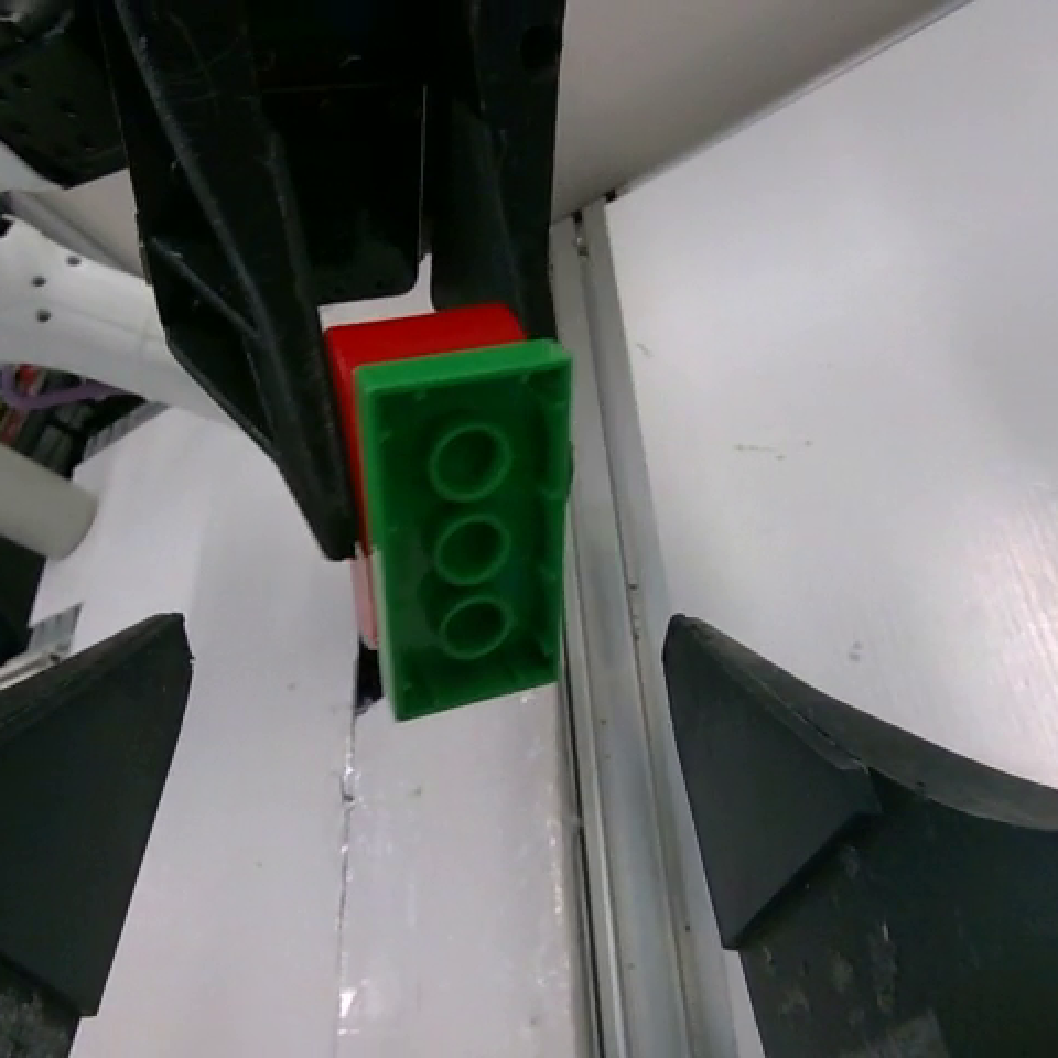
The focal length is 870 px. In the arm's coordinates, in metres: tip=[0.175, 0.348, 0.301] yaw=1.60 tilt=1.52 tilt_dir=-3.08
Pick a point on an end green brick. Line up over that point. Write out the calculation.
End green brick: pixel (468, 530)
Going straight down, the gripper lands at: (424, 633)
Gap right in the image ≈ 0.016 m
Gap up in the image ≈ 0.009 m
Image right, in the arm's axes = (cos(yaw), sin(yaw)) = (cos(1.60), sin(1.60)) = (-0.029, 1.000)
Image up, in the arm's axes = (-sin(yaw), cos(yaw)) = (-1.000, -0.029)
Move = gap right · image right + gap up · image up = 0.016 · (-0.029, 1.000) + 0.009 · (-1.000, -0.029) = (-0.009, 0.016) m
Goal = tip + move = (0.175, 0.348) + (-0.009, 0.016) = (0.166, 0.364) m
Length of the move = √((-0.009)² + 0.016²) = 0.018 m
Lined up to begin with (within 0.02 m)? 0.018 < 0.02, so yes
